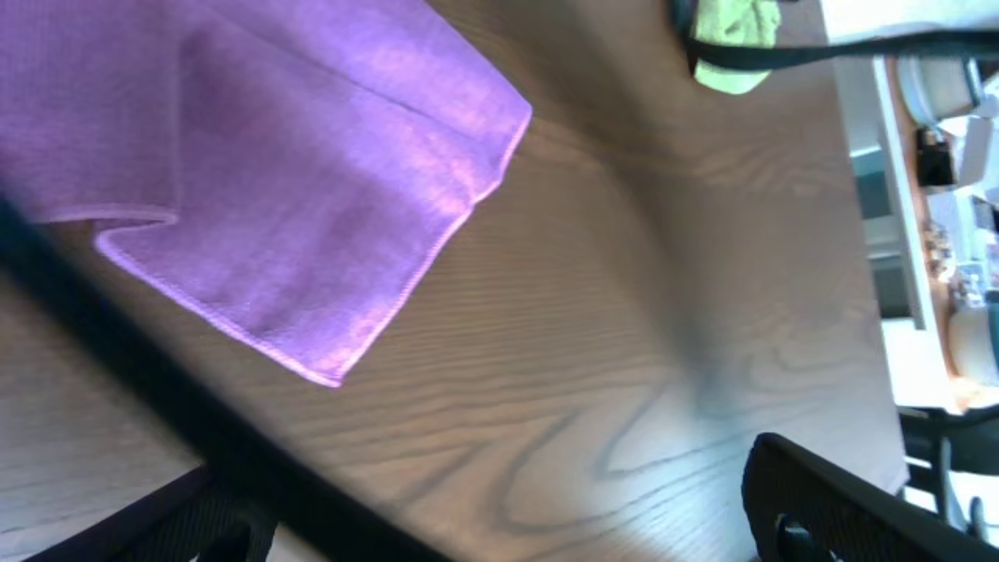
wrist cam: the purple cloth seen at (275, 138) above or below the jaws' center line, how far
Answer in cm.
Answer: up 2.6
Sideways adjustment for the purple cloth? Answer in cm.
Answer: left 11.3
How far away from the viewer does the purple cloth sit? Answer in cm. Leave out the unit.
Answer: 25.0
